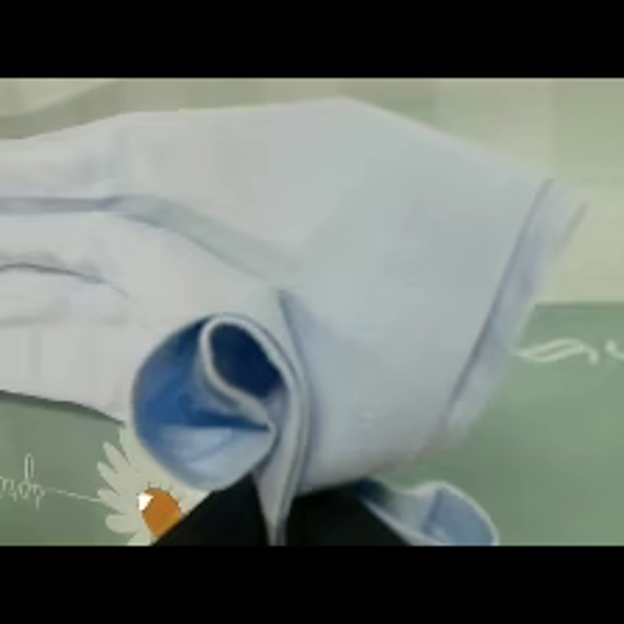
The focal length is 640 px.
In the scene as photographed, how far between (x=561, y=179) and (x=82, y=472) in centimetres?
36.5

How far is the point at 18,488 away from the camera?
1.698 ft

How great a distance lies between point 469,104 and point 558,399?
0.115m

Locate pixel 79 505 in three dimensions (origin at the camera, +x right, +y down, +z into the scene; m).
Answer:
(-0.143, 0.119, 0.477)

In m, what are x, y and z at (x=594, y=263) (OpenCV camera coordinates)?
(0.112, -0.029, 0.222)

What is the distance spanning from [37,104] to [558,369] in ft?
0.988

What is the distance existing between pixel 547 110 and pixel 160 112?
18.0 cm

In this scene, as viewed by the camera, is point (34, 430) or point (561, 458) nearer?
point (561, 458)

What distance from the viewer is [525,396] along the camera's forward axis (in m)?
0.254

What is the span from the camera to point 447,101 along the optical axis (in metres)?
0.233

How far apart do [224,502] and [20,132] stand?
0.308 m

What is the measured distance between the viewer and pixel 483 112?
0.744ft

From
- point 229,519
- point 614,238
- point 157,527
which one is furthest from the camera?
point 157,527

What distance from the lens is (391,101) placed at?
24.6cm

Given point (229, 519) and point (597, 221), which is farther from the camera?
point (597, 221)

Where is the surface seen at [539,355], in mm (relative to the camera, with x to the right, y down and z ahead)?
(103, 3, 244)

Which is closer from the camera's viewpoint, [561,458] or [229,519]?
[229,519]

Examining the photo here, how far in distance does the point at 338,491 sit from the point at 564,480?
14.2cm

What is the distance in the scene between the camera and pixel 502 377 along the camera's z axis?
0.257 metres

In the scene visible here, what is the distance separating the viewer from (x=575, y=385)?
240mm

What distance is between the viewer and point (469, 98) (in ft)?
0.747

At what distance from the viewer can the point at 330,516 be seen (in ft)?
0.474

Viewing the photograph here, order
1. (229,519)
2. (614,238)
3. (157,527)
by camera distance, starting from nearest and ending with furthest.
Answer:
(229,519), (614,238), (157,527)
